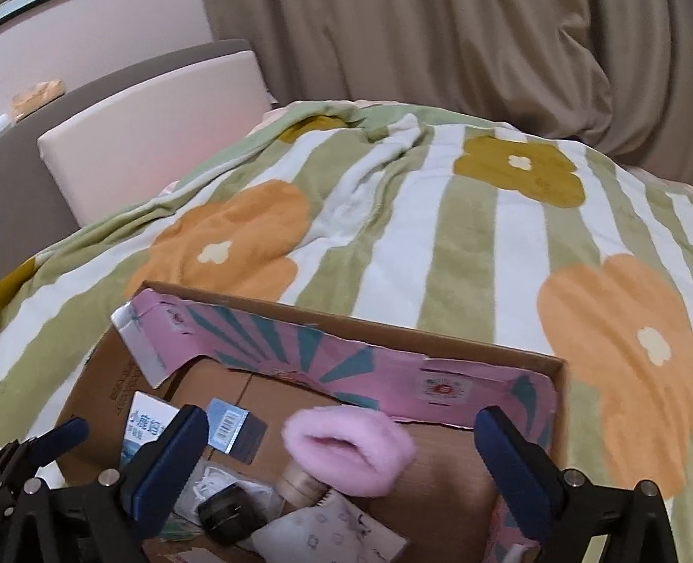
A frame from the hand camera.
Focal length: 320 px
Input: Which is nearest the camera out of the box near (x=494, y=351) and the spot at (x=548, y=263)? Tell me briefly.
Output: The box near (x=494, y=351), by the look of it.
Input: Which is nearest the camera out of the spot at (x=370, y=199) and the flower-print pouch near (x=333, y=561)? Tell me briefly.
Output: The flower-print pouch near (x=333, y=561), by the look of it.
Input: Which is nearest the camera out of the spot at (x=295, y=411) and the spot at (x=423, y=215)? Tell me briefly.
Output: The spot at (x=295, y=411), by the look of it.
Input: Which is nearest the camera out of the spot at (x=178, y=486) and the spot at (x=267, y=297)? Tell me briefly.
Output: The spot at (x=178, y=486), by the look of it.
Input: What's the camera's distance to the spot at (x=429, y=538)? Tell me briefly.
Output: Maybe 14.6 cm.
